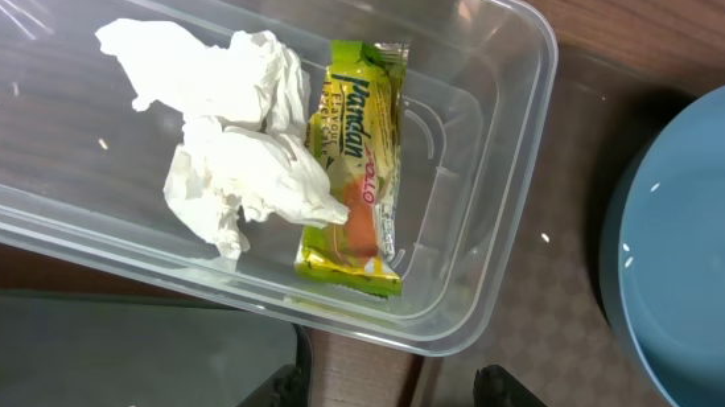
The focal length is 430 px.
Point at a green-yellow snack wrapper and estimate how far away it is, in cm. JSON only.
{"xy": [346, 253], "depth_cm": 22.0}
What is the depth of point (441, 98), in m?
0.25
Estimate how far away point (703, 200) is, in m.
0.27
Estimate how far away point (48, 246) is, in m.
0.14
